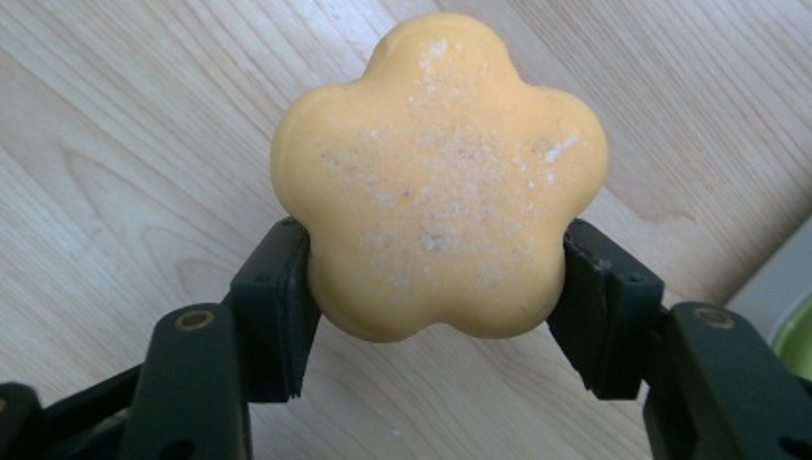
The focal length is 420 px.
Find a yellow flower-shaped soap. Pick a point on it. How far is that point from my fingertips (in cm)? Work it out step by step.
Where the fingertips would meet: at (438, 254), depth ≈ 11.2 cm
Yellow flower-shaped soap: at (437, 163), depth ≈ 7.0 cm
Forward = object depth - fingertip depth = 7.0 - 11.2 = -4.2 cm
Right of the fingertips ≈ -0.3 cm
Down from the fingertips ≈ -1.8 cm
Straight-line distance = sqrt(forward^2 + right^2 + down^2) = sqrt((-4.2)^2 + (-0.3)^2 + (-1.8)^2) = 4.6 cm
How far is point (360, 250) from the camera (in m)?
0.071
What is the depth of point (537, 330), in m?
0.140
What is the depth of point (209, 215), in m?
0.129
